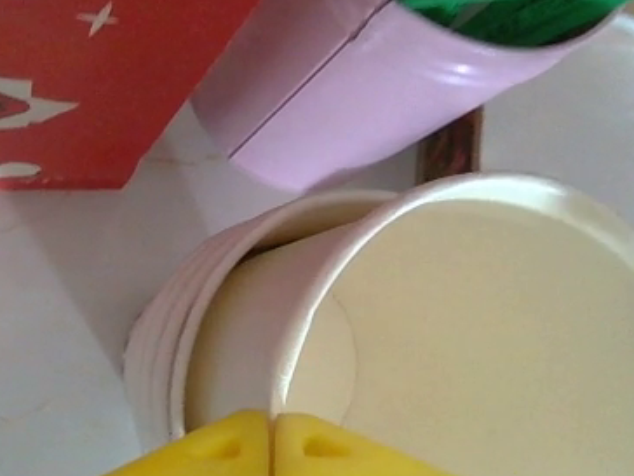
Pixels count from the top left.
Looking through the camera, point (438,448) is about 17cm away.
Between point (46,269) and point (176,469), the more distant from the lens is point (46,269).
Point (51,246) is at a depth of 27cm.
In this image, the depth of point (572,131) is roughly 35cm.
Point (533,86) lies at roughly 35cm from the camera.
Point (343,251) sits 11cm from the camera.
